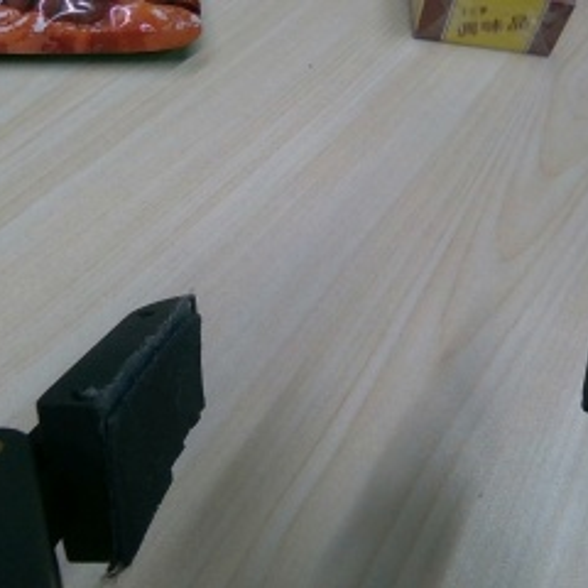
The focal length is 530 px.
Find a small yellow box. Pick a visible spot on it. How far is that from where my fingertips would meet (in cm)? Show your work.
Where the fingertips would meet: pixel (393, 329), depth ~ 11.4 cm
Small yellow box: pixel (510, 30), depth ~ 21.3 cm
Ahead = object depth - fingertip depth = 21.3 - 11.4 = 9.9 cm
Right of the fingertips ~ 5.6 cm
Down from the fingertips ~ -11.4 cm
Total distance = sqrt(ahead**2 + right**2 + down**2) = sqrt(9.9**2 + 5.6**2 + (-11.4)**2) = 16.1 cm
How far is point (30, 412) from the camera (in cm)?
12.3
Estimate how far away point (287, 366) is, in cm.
13.7
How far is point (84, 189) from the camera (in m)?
0.155
